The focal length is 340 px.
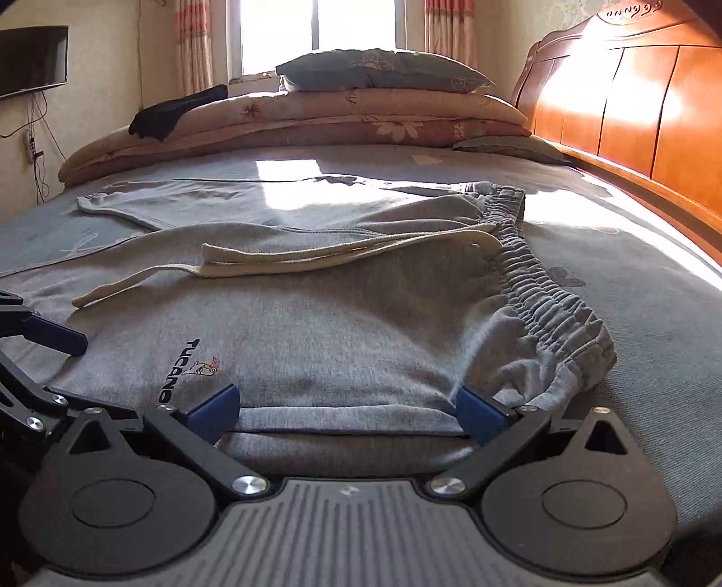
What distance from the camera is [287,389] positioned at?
16.1 centimetres

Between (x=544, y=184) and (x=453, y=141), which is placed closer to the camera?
(x=544, y=184)

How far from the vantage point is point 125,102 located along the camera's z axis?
1.785 m

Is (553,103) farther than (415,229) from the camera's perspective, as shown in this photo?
Yes

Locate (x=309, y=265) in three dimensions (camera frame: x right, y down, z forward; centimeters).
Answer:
(-3.1, -3.3, 24.6)

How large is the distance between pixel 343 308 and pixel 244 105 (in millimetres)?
1061

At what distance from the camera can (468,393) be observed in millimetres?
129

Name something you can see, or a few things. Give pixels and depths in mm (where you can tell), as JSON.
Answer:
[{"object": "television", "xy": [32, 59]}, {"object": "bright window", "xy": [315, 27]}, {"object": "glossy wooden headboard", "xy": [632, 113]}, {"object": "pillow", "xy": [384, 70], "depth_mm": 862}, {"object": "wide bed", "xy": [608, 289], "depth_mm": 234}]

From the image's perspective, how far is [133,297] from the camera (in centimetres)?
23.9

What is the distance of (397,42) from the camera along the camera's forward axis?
6.507ft

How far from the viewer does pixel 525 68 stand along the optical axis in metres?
1.230

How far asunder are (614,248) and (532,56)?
159.1 centimetres

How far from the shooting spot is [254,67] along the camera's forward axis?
2.208m

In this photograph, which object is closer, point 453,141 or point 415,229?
point 415,229

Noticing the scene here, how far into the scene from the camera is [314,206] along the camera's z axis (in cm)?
39.7

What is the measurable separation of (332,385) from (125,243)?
12.20 inches

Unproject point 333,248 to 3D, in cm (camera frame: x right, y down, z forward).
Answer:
(-1.3, -4.6, 24.7)

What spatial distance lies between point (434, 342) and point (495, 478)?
0.432 feet
